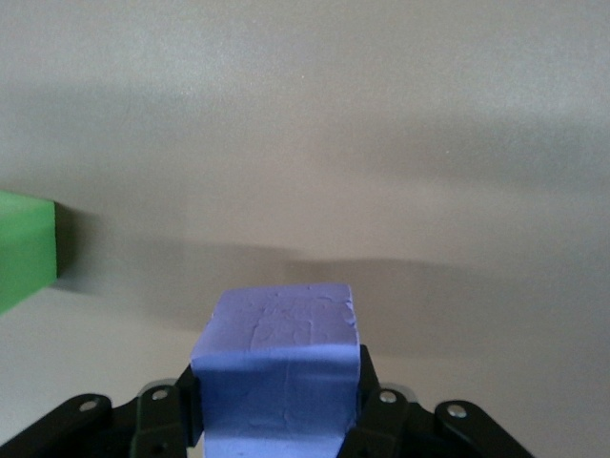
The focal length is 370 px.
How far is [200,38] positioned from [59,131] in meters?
0.10

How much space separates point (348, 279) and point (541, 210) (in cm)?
11.6

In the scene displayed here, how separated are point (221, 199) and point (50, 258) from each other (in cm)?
12.6

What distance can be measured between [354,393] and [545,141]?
16.6 centimetres

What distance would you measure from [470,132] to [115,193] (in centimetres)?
21.2

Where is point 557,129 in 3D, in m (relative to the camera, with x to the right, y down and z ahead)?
(0.130, -0.054, 0.192)

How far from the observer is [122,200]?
0.758 ft

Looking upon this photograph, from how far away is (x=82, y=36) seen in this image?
20.3 centimetres

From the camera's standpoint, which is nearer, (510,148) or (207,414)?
(207,414)

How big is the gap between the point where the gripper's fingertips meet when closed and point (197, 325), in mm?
112

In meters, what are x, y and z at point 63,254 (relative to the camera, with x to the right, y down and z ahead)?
(-0.166, 0.014, 0.248)

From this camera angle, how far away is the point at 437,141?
200mm

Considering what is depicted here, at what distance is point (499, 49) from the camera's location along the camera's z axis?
183 millimetres

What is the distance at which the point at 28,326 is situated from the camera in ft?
0.89

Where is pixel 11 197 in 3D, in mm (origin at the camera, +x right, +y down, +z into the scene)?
(-185, -22, 229)

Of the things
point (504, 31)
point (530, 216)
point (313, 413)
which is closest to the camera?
point (313, 413)

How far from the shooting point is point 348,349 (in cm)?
12.1

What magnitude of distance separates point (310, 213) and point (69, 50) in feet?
0.54

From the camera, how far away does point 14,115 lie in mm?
221

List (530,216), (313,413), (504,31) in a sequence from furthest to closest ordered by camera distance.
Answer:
(530,216) → (504,31) → (313,413)

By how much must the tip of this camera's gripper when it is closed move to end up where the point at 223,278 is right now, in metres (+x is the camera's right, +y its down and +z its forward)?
(-0.045, -0.033, 0.076)

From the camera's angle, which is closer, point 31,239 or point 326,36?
point 326,36

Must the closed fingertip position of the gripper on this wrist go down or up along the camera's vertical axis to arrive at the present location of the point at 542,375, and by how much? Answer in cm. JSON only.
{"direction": "down", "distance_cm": 3.0}

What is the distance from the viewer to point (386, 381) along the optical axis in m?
0.25

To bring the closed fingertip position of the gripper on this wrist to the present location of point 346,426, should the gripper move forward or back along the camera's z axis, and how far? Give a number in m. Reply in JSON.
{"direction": "back", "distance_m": 0.038}

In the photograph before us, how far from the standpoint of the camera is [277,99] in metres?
0.20

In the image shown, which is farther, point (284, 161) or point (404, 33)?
point (284, 161)
